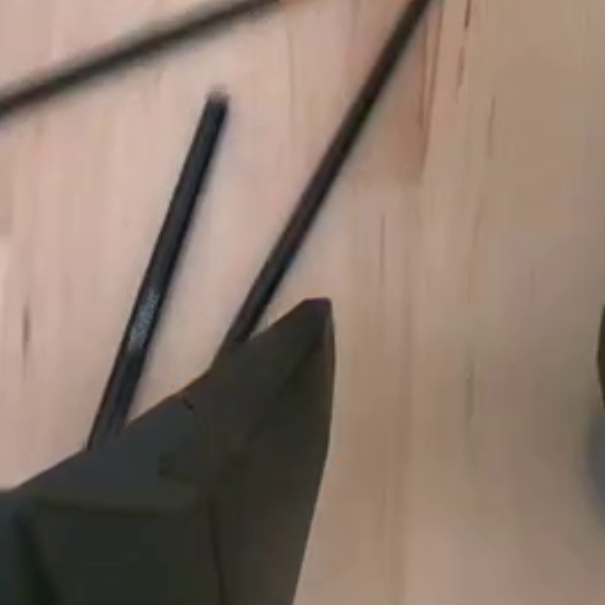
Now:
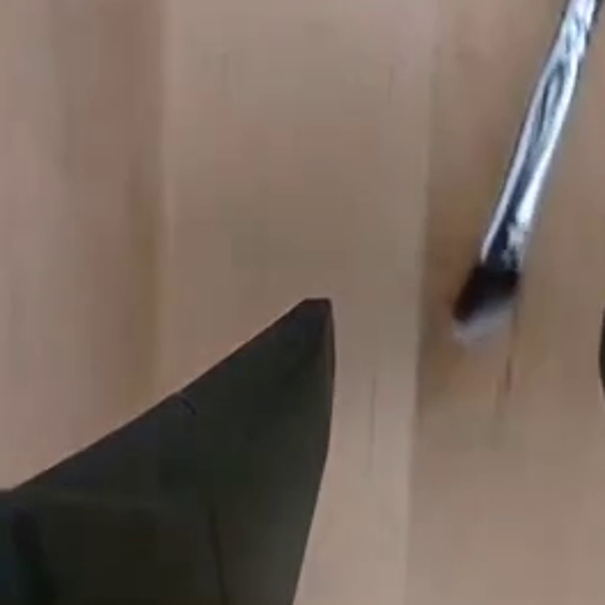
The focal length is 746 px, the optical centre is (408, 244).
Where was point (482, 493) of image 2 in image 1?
out of view
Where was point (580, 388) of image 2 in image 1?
out of view
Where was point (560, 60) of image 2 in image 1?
hidden
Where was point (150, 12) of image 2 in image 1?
out of view
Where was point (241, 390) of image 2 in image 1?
on the gripper
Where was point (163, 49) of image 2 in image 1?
out of view
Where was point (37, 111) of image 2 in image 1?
out of view
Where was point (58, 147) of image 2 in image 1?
out of view
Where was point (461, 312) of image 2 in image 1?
out of view
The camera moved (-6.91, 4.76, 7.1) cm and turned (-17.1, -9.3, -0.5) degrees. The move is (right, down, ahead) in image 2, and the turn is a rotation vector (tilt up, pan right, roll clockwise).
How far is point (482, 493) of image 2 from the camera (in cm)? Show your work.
In image 1: out of view, so can't triangulate
Depth by eye ≈ 12.5 cm
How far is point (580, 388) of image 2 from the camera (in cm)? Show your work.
In image 1: out of view, so can't triangulate
Depth by eye ≈ 12.1 cm
